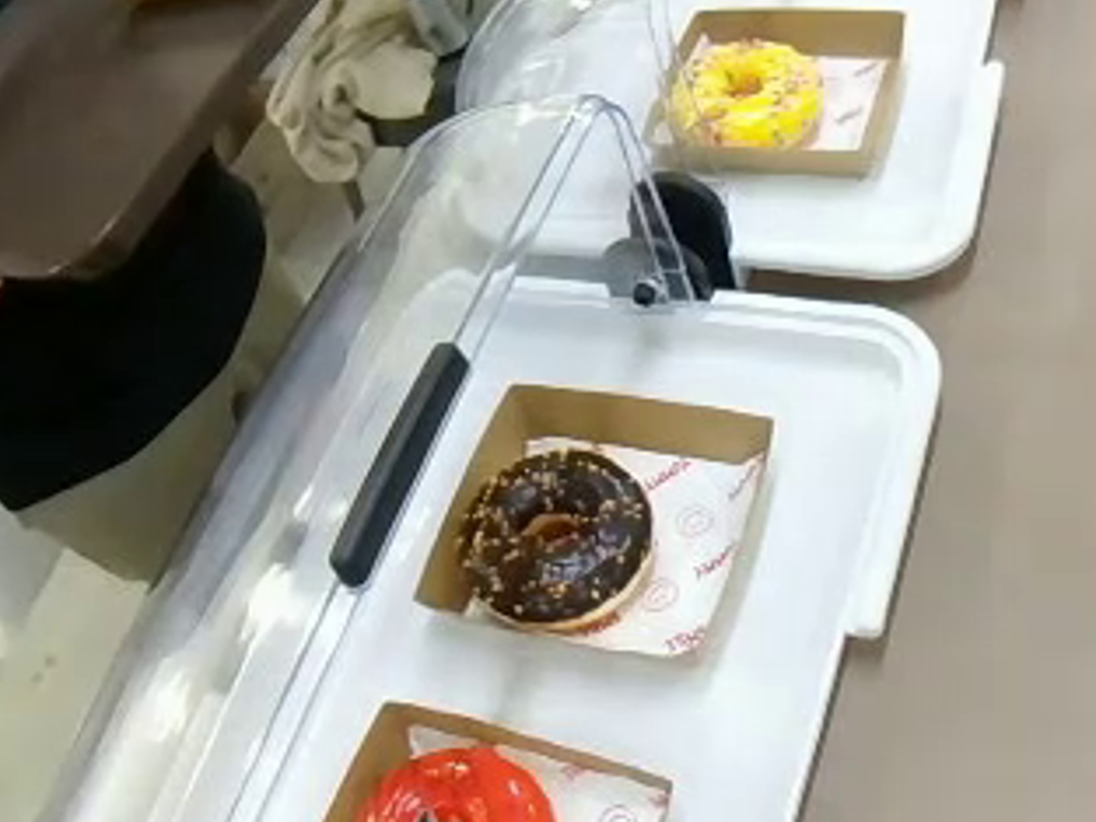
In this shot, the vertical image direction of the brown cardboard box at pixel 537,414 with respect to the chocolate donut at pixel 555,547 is up.
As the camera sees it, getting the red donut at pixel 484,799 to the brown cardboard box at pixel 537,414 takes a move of 0.3 in right, 6.4 in up and 5.3 in forward.
